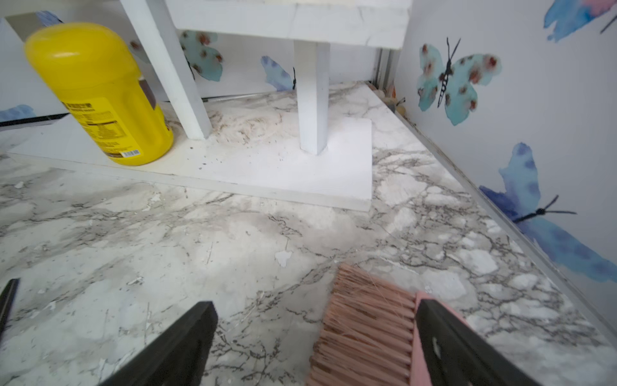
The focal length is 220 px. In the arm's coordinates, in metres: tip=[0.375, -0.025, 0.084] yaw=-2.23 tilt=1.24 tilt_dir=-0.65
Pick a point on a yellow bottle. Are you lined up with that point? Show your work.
Yellow bottle: pixel (80, 57)
Going straight down, the gripper lands at: (311, 351)
Offset right in the image ≈ -0.193 m
Offset up in the image ≈ 0.167 m
Image right, in the arm's axes = (cos(yaw), sin(yaw)) = (cos(-2.23), sin(-2.23)) = (-0.612, -0.790)
Image up, in the arm's axes = (-sin(yaw), cos(yaw)) = (0.790, -0.612)
Move = offset right × image right + offset up × image up = -0.193 × (-0.612, -0.790) + 0.167 × (0.790, -0.612) = (0.250, 0.050) m
New position = tip + move = (0.375, -0.025) + (0.250, 0.050) = (0.625, 0.025) m
Length of the move = √(0.250² + 0.050²) = 0.255 m
Lined up (within 0.02 m)? 0.255 ≥ 0.02, so no
